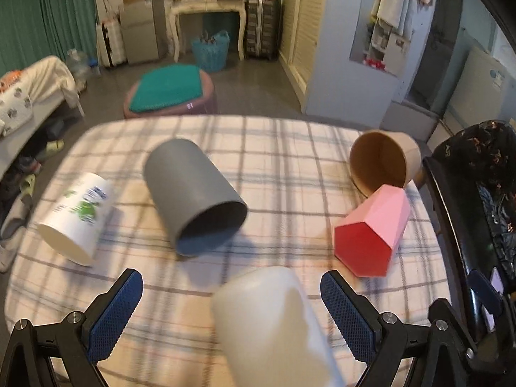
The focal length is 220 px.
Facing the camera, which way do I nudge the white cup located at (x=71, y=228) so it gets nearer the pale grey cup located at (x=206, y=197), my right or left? Left
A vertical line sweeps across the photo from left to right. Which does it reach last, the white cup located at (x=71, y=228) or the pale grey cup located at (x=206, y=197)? The pale grey cup
